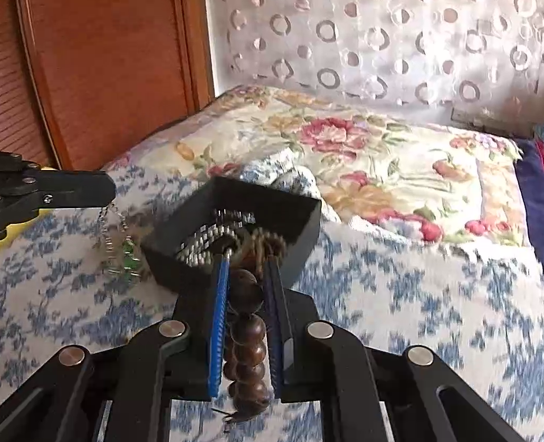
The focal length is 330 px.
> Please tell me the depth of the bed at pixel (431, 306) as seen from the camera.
277mm.
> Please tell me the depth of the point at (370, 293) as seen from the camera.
297mm.
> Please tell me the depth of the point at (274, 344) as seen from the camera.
80mm.
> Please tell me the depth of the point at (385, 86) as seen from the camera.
1874mm.
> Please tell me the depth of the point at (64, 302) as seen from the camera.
287mm.
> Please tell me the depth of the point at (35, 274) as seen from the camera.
314mm.
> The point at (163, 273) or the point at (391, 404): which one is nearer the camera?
The point at (391, 404).
